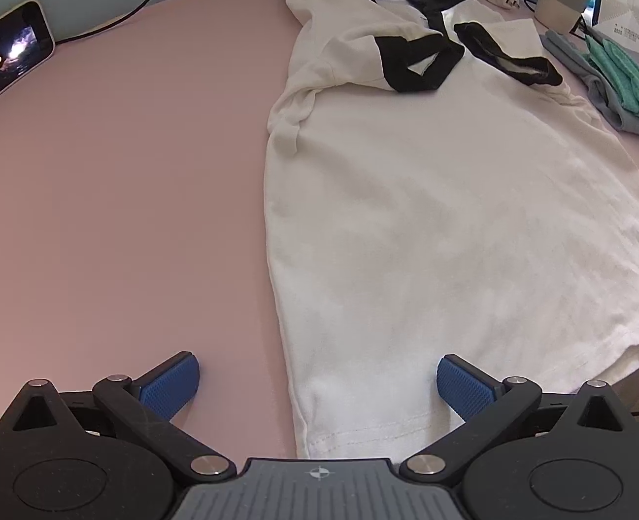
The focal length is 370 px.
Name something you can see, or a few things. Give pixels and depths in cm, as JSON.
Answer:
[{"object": "pink table", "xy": [106, 216], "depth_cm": 17.4}, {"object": "white T-shirt", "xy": [452, 216], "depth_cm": 19.1}]

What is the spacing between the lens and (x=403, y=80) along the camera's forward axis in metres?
0.234

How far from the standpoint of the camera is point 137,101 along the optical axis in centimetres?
21.9

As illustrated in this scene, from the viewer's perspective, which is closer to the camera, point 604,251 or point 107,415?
point 107,415

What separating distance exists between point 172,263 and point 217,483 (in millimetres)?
129

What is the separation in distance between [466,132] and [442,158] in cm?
3.9

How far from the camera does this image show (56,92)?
22.4 cm

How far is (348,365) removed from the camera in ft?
0.488

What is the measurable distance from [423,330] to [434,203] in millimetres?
73

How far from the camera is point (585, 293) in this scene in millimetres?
178

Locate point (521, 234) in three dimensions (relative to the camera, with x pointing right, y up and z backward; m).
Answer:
(0.118, 0.015, -0.192)

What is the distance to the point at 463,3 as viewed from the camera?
0.326 meters

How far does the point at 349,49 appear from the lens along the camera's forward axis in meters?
0.220

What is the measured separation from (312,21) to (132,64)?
149mm

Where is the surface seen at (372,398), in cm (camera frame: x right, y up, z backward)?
(2.2, -5.7, -14.3)

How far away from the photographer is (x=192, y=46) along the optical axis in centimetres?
25.7

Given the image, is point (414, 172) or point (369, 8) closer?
point (414, 172)

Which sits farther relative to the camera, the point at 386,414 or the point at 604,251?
the point at 604,251
